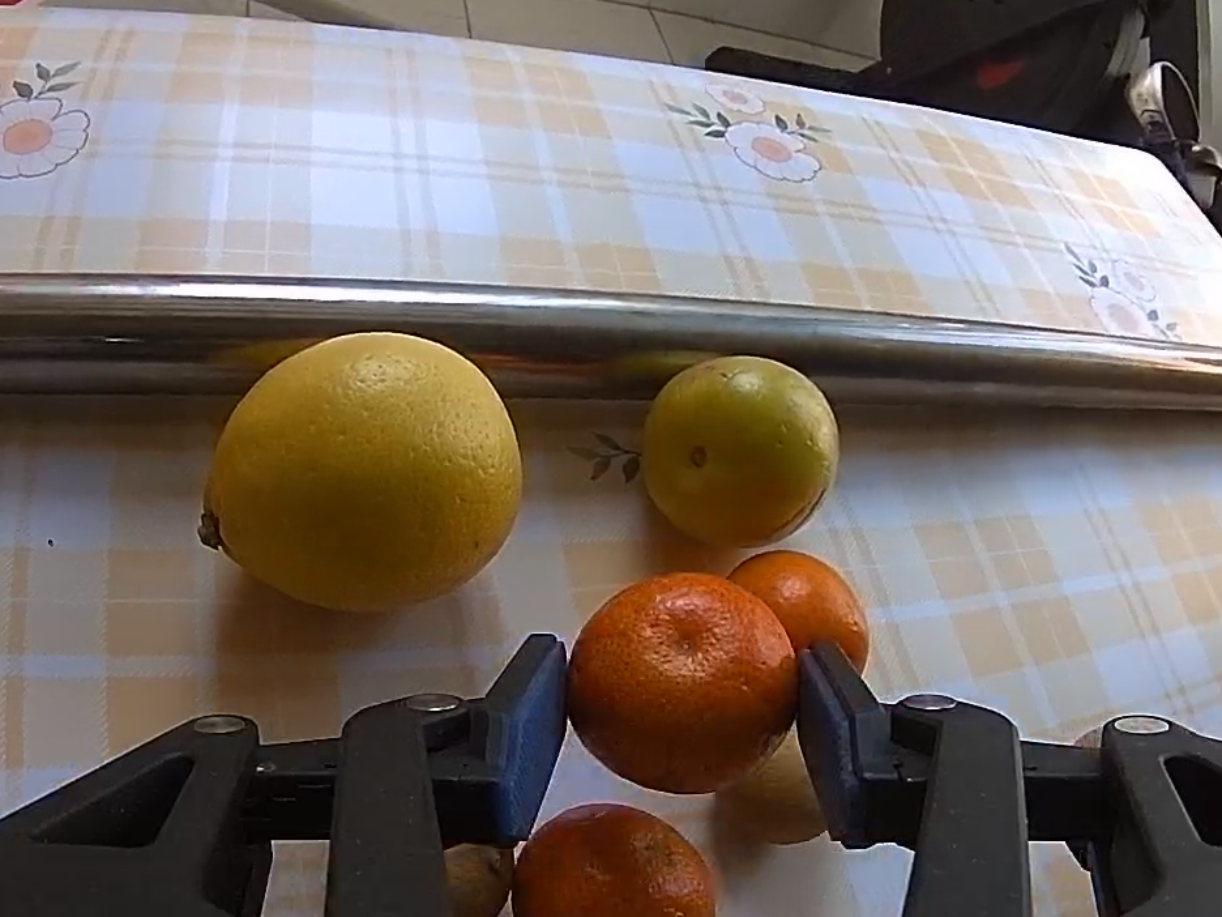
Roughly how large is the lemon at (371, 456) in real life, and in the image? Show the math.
Physical size ≈ 5.3 cm
Endpoints: (334, 608), (402, 335)
Apparent size = √((402 - 334)² + (608 - 335)²) = 281 px
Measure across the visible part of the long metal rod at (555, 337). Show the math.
Physical size ≈ 2.6 cm
Endpoints: (554, 396), (556, 291)
Apparent size = √((556 - 554)² + (396 - 291)²) = 105 px
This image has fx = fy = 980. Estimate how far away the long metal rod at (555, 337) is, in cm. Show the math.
Depth = focal length · physical size / apparent size = 980 · 2.6 / 105 = 24.3 cm
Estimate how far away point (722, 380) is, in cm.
22.1
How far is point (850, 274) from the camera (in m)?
0.335
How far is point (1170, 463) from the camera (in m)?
0.343
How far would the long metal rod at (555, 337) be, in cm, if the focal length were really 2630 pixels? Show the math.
Depth = focal length · physical size / apparent size = 2630 · 2.6 / 105 = 65.1 cm
